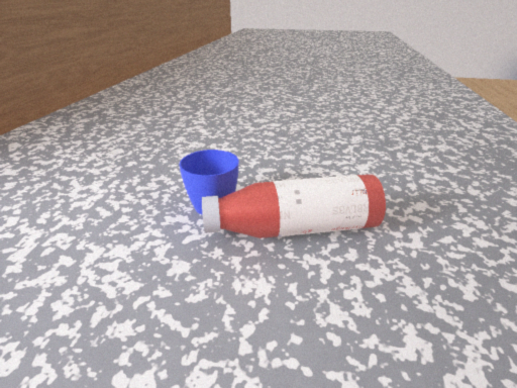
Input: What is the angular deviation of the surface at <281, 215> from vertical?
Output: Around 21 degrees
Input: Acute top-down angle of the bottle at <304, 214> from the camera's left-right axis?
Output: Around 9 degrees
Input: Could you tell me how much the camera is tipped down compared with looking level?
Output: Around 32 degrees
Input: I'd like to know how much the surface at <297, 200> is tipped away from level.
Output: Around 42 degrees
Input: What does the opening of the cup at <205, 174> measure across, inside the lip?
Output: Around 5.2 centimetres
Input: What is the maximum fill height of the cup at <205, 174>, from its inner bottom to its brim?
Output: Around 4.2 centimetres
